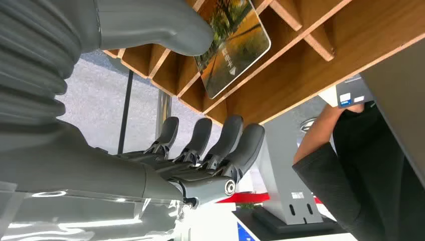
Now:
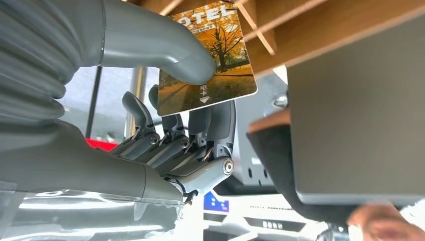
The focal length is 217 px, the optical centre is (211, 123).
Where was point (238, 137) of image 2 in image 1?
[272, 170]
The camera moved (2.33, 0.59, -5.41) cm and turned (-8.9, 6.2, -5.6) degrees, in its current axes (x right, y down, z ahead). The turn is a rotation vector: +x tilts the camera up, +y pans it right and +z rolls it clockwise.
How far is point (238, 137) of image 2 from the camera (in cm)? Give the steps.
Same point in image 1: (272, 170)
Lens distortion: small
With the camera's turn undone = (272, 170) rotated by (8.9, -6.2, 5.6) degrees = (243, 139)
Disparity in x = 243 − 238 = 5 px, too small to triangulate
Depth ≈ 109.7 cm
